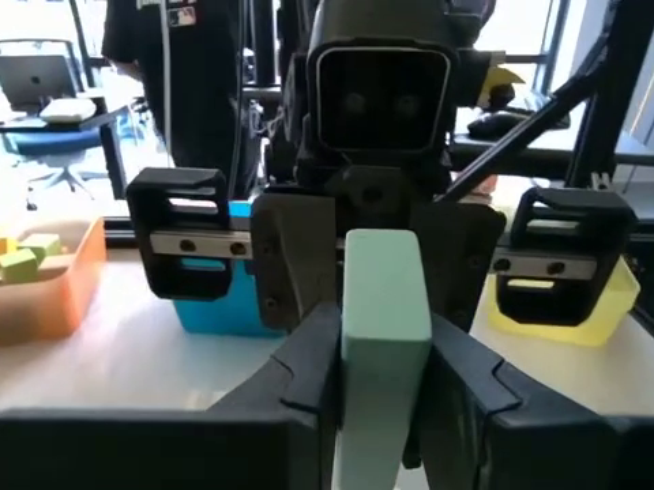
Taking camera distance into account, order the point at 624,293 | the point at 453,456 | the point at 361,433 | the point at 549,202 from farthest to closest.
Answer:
1. the point at 624,293
2. the point at 549,202
3. the point at 361,433
4. the point at 453,456

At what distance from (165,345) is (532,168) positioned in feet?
2.11

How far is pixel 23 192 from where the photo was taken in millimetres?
2780

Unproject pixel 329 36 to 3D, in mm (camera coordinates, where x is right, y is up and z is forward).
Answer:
(0, 68, 144)

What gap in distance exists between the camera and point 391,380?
0.08m

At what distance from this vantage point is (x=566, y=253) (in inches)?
6.68

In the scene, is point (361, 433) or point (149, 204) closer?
point (361, 433)

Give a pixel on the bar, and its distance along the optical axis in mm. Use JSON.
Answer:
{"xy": [384, 294], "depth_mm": 81}

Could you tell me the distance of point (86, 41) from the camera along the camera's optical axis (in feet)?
8.91

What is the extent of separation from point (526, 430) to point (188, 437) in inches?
1.36

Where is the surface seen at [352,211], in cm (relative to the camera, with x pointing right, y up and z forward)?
(0.9, 1.2, 16.1)

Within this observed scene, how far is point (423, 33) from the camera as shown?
0.462 ft

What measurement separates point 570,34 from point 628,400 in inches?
125.63

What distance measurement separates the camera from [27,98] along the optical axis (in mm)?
1847

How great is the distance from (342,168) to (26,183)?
3.29 metres

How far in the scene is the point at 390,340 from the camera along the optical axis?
7.5 centimetres

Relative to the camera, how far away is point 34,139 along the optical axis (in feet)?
8.05

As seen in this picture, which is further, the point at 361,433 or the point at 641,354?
the point at 641,354
